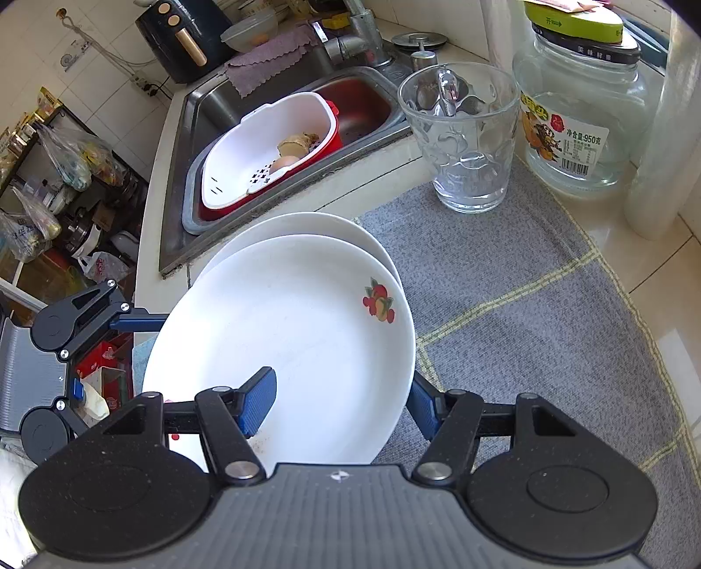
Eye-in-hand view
[request] The spot at (x=423, y=278) vs the spot at (x=342, y=115): is the first one nearer the camera?
[reply] yes
[request] Estimate depth: the top plate seen at (x=289, y=346). No need to be exact. Reply in plain English.
[reply] Around 0.18 m.
[request] For the spot at (x=137, y=133) and the spot at (x=178, y=145), whose distance to the camera is larger? Reply in plain English.
[reply] The spot at (x=137, y=133) is further.
